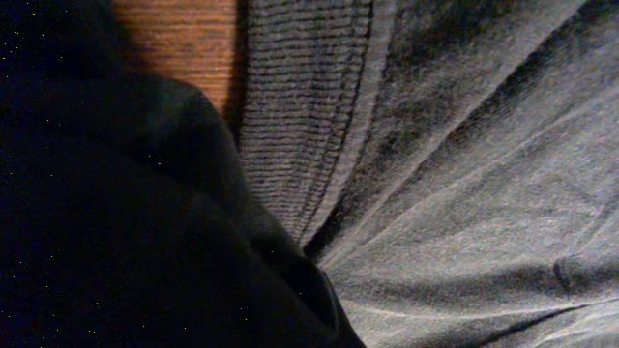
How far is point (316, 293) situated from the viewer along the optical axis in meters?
0.077

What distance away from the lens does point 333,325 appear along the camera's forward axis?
0.207 feet

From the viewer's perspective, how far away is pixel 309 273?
8.9cm
